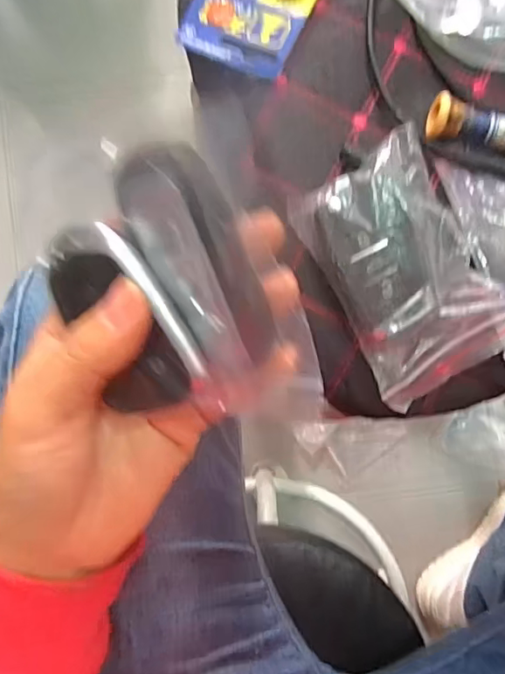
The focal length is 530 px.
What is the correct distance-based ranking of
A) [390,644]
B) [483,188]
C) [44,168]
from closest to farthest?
[483,188], [390,644], [44,168]

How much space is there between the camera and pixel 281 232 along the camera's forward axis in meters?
0.164

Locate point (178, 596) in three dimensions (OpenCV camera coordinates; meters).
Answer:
(-0.038, 0.136, 0.286)

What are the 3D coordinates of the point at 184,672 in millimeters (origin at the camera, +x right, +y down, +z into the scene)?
(-36, 182, 296)

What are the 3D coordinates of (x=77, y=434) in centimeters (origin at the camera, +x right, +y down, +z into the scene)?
(-5.4, 3.0, 16.8)

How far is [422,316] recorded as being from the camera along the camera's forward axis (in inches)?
8.60

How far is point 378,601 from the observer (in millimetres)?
460

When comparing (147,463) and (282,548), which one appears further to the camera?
(282,548)

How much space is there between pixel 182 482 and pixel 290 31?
221 millimetres

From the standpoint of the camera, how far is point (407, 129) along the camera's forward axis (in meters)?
0.215

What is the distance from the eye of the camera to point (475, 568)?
59.3 cm

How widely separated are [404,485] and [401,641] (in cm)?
25.2

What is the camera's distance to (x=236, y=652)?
323mm

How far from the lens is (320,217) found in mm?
218

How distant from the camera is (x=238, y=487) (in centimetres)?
32.0

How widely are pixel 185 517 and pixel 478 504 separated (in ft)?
1.787

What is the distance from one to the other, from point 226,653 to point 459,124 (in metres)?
0.308

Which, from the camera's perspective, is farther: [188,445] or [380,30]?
[380,30]

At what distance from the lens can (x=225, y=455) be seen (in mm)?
305

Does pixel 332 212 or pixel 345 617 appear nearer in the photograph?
pixel 332 212

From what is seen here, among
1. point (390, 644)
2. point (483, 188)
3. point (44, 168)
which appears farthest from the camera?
point (44, 168)

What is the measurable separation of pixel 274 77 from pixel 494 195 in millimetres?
112
